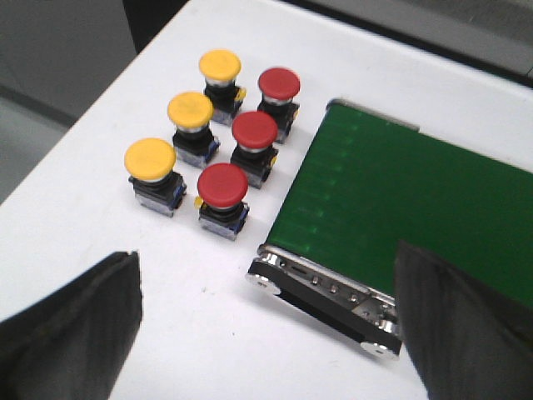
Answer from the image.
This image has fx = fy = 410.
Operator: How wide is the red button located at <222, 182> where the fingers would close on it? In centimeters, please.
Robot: Somewhere near 3.7 cm.
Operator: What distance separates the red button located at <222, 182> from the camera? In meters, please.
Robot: Approximately 0.308 m.
